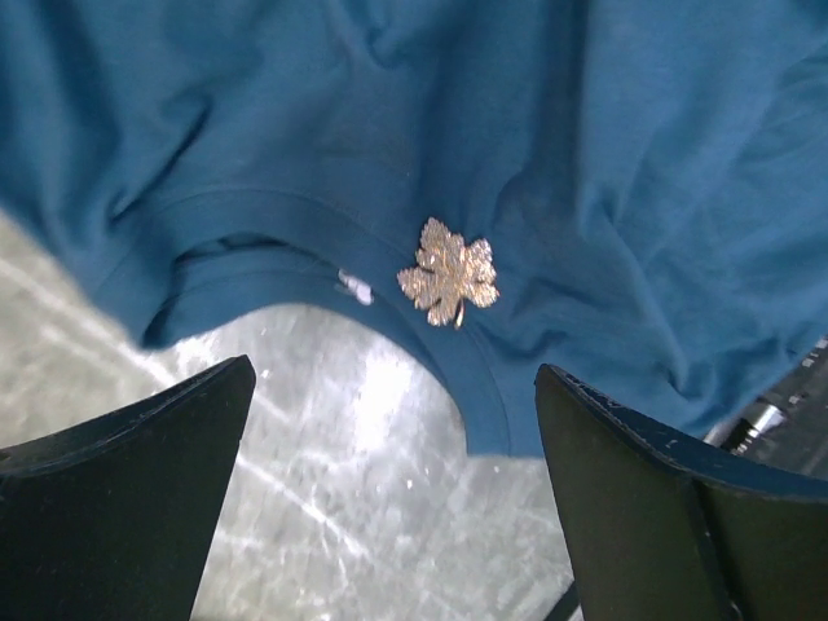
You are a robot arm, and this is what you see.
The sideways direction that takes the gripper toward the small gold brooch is right.
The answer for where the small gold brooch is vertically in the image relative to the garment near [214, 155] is down.
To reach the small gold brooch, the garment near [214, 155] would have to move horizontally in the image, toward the right.
